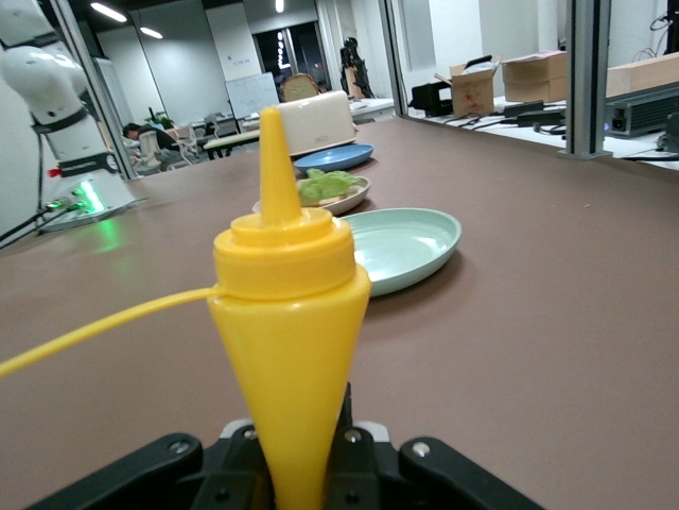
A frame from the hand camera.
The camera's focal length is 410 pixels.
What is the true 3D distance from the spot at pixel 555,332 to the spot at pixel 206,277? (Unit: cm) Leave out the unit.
38.6
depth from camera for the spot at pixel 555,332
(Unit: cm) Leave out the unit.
27.9
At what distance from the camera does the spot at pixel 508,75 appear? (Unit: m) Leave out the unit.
1.468
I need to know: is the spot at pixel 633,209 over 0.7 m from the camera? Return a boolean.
False
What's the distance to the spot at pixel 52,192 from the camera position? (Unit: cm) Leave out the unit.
103.2
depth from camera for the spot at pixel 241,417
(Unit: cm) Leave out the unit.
26.6
